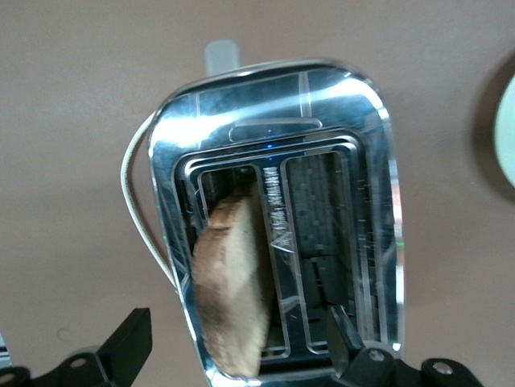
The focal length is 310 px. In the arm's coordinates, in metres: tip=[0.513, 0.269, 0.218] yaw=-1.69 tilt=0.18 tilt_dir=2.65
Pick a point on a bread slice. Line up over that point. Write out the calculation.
Bread slice: at (233, 278)
Where the gripper would land: (244, 297)
Offset right in the image ≈ -0.005 m
Offset up in the image ≈ 0.014 m
Image right, in the arm's axes = (cos(yaw), sin(yaw)) = (cos(-1.69), sin(-1.69)) = (-0.119, -0.993)
Image up, in the arm's axes = (-sin(yaw), cos(yaw)) = (0.993, -0.119)
Move = offset right × image right + offset up × image up = -0.005 × (-0.119, -0.993) + 0.014 × (0.993, -0.119) = (0.014, 0.003) m
Target = tip + move = (0.513, 0.269) + (0.014, 0.003) = (0.527, 0.272) m
Distance to move = √(0.014² + 0.003²) = 0.014 m
Already lined up (within 0.02 m)? 0.014 < 0.02, so yes
